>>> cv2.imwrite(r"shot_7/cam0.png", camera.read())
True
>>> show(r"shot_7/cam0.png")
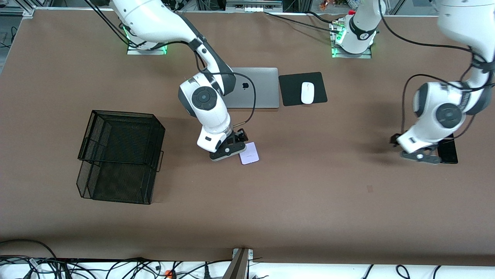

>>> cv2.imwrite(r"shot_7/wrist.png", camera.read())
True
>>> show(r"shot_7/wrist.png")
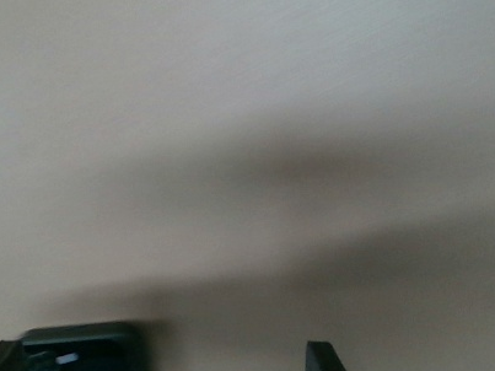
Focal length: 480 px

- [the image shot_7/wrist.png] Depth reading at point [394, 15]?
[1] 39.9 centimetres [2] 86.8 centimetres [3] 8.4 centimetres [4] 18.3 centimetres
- [4]
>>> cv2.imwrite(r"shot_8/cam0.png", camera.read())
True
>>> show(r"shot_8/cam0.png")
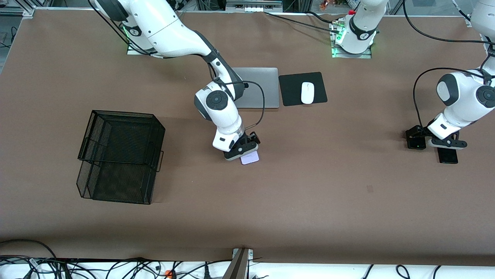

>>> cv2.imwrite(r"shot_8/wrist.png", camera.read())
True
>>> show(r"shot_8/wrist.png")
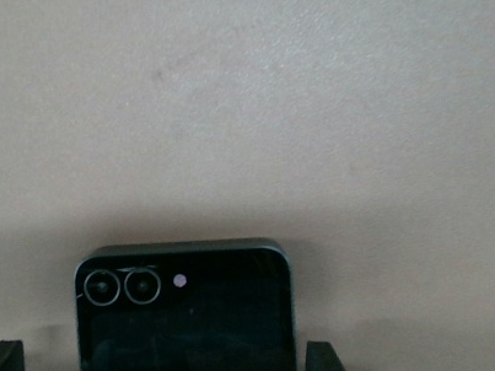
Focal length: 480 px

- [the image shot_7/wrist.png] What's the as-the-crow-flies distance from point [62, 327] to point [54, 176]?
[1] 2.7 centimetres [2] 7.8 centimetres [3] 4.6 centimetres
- [2]
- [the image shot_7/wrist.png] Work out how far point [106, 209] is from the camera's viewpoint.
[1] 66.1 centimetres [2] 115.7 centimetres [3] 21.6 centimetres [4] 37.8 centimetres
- [3]
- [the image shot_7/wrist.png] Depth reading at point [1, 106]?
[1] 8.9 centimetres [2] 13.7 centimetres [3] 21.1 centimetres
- [3]
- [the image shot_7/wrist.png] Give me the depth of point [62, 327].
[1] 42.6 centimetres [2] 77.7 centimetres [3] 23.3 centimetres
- [3]
